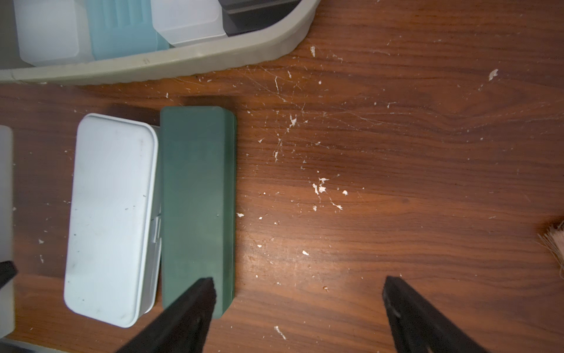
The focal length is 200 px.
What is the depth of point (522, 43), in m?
0.18
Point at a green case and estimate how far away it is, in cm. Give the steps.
Position in the image: (198, 130)
Edges: (162, 212), (234, 212)
Apparent span = 234 - 162 = 72 px
True span ≈ 7.4 cm
Depth = focal length · true span / apparent span = 200 · 7.4 / 72 = 20.6 cm
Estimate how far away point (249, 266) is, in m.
0.22
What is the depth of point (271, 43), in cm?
14.6
